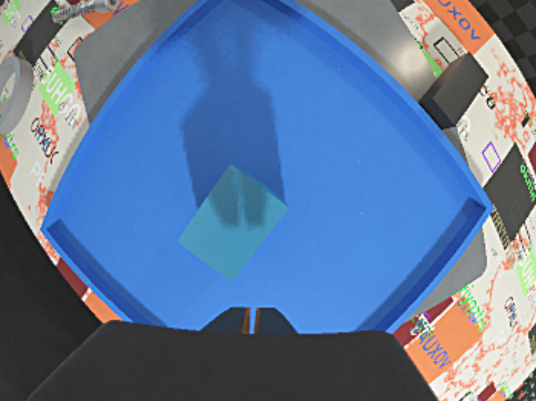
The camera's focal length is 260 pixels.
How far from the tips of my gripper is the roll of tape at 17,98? approximately 332 millimeters
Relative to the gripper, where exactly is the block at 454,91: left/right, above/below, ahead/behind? right: 153 millimeters, then up: 144 millimeters, then forward: 58 millimeters
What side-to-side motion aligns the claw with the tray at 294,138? right: 25 millimeters
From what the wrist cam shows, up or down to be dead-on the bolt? up
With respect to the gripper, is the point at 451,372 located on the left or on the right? right
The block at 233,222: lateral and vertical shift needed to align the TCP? left: 13 millimeters, then up: 42 millimeters
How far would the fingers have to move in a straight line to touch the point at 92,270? approximately 182 millimeters
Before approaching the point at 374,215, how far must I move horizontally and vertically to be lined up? right: 90 millimeters, then up: 39 millimeters
